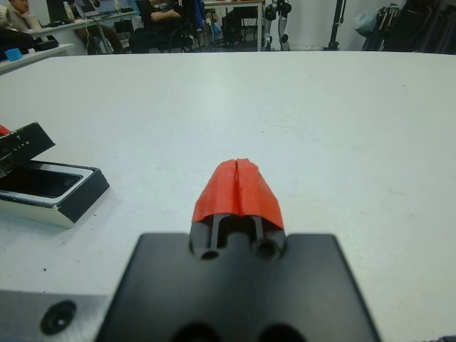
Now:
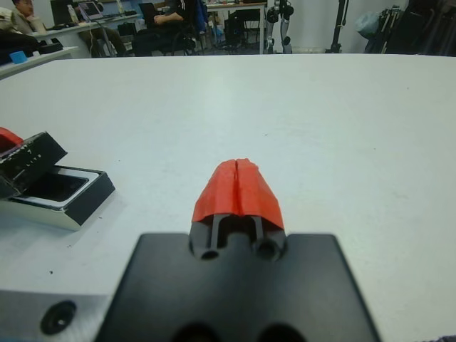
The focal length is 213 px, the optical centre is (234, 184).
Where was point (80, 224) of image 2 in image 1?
[74, 222]
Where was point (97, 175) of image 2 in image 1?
[91, 172]
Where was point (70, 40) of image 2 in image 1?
[66, 37]
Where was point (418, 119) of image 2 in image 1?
[414, 116]
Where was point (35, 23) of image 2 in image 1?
[30, 20]
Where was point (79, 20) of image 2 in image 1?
[75, 17]
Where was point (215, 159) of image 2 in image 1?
[213, 158]
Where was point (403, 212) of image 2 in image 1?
[398, 208]
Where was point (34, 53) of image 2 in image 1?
[30, 50]
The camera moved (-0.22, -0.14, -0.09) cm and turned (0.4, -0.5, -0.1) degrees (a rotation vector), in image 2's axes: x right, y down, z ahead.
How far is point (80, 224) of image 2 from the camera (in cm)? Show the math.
In image 1: (74, 222)
Lens distortion: small
With the camera's turn undone = (74, 222) rotated by (-0.4, 0.5, 0.1) degrees = (77, 223)
Disparity in x = 77 − 80 = -3 px, too small to triangulate
Depth by eye ≈ 16.3 cm
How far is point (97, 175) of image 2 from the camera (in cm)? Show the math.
In image 1: (91, 172)
Lens distortion: small
With the camera's turn undone = (91, 172) rotated by (-0.4, 0.5, 0.1) degrees = (94, 173)
Disparity in x = 94 − 97 = -3 px, too small to triangulate
Depth by eye ≈ 17.9 cm
